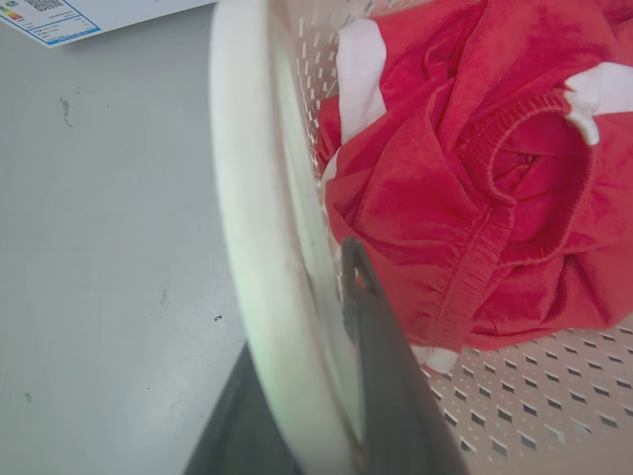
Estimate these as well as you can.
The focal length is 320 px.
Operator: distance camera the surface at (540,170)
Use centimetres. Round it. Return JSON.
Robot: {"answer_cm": 18}
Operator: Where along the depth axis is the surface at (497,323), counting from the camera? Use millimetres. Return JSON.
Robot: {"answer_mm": 196}
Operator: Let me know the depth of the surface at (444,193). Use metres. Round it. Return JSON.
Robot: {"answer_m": 0.18}
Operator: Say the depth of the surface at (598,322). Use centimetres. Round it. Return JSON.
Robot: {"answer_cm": 19}
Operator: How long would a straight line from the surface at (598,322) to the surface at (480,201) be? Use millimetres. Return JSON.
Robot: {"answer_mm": 107}
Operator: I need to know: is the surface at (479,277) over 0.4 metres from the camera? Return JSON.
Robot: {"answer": false}
